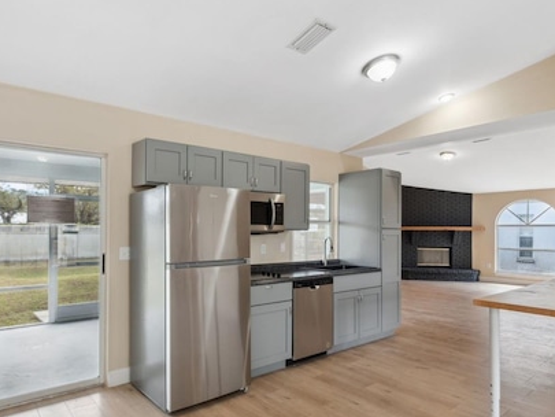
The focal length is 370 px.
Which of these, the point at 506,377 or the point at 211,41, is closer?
the point at 211,41

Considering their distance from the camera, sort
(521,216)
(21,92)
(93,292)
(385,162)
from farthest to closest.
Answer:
(521,216)
(385,162)
(93,292)
(21,92)

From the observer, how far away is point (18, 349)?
2.95m

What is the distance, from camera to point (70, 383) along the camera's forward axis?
2.85 m

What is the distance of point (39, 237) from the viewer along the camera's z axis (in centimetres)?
292

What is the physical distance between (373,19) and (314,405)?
2957 millimetres

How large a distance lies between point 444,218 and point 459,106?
283 inches

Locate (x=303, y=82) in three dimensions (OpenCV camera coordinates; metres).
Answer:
(0.21, -1.14, 3.50)

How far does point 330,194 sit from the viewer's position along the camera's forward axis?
17.4ft

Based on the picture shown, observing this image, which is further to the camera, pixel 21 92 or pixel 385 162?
pixel 385 162

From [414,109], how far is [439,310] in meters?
3.83

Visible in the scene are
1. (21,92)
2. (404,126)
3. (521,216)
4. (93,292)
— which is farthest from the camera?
(521,216)

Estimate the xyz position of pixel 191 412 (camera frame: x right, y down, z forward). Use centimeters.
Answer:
(-67, 157, 268)

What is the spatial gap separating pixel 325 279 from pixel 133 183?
7.26 ft

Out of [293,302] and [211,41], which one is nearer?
[211,41]

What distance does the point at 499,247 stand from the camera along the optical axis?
1063 cm

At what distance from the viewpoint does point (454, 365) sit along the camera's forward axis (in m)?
3.91

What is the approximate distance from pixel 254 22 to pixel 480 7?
166 cm

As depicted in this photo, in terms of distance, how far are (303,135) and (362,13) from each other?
1.86 metres

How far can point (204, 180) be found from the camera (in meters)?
3.40

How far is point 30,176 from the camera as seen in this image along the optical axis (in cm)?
284

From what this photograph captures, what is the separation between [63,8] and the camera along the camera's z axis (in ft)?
7.14

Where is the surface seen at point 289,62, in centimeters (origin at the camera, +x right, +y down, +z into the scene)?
(8, -120, 317)
